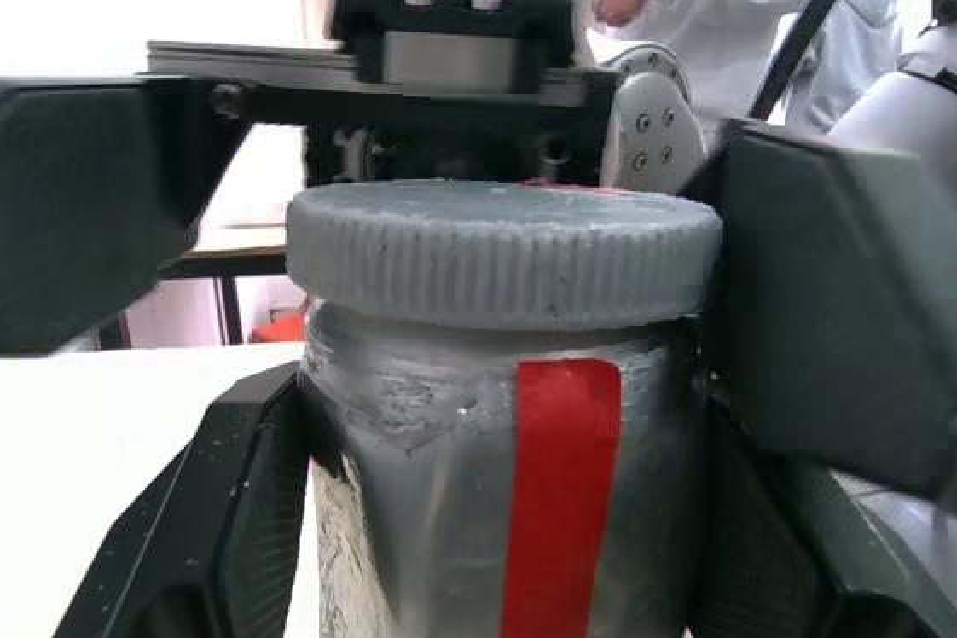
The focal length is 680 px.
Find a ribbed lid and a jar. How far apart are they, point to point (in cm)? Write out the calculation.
Ribbed lid: pixel (504, 251), depth ≈ 6.1 cm
Jar: pixel (481, 560), depth ≈ 7.0 cm
Difference in the image plane ≈ 3.1 cm
Depth difference = 7.0 - 6.1 = 0.9 cm
Straight-line distance = √(difference in the image plane² + depth difference²) = √(3.1² + 0.9²) = 3.2 cm
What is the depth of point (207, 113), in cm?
10.3
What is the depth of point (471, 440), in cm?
6.6
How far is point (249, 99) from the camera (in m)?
0.11
